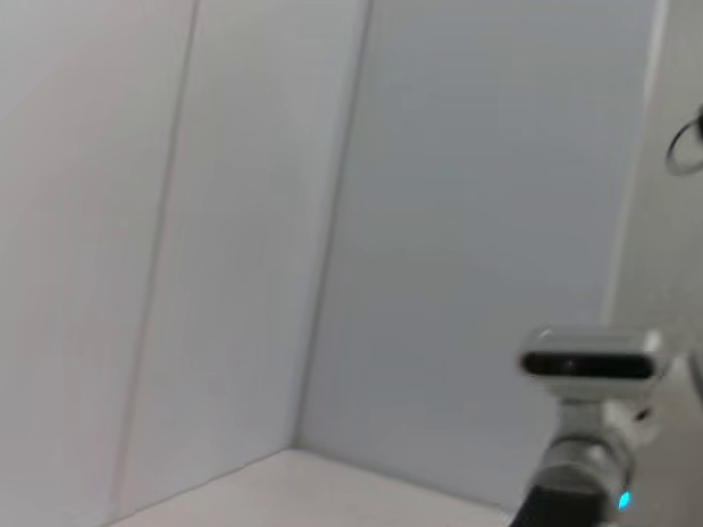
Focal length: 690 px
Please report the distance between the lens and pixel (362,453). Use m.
Pixel (362,453) sits about 0.987 m away.
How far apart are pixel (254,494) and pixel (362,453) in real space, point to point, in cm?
approx 22.5 cm
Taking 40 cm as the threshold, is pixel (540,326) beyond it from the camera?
yes
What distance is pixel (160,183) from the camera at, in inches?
Roughly 25.3 in.
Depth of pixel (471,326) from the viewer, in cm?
93.9 cm from the camera.
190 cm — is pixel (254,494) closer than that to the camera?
yes
